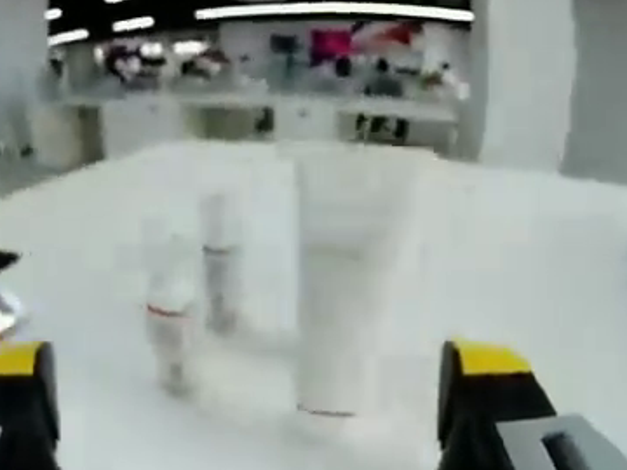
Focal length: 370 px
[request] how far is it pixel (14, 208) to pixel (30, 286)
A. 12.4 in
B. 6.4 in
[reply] A.
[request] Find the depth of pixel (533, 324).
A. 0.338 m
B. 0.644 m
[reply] A.
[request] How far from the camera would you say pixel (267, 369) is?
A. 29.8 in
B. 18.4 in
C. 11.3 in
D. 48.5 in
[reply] C.
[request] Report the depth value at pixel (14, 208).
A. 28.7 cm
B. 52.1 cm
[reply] B.
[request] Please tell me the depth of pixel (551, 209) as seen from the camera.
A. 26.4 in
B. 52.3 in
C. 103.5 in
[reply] A.
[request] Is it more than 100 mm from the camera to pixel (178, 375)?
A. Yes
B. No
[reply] A.
